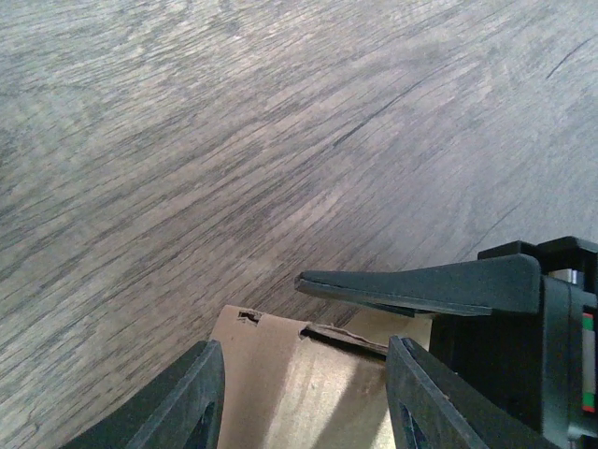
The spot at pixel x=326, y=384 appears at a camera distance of 4.1in.
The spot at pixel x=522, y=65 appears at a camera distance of 10.2in.
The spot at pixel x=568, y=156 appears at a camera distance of 10.8in.
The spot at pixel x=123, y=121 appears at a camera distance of 6.1in.
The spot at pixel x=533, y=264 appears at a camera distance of 4.6in.
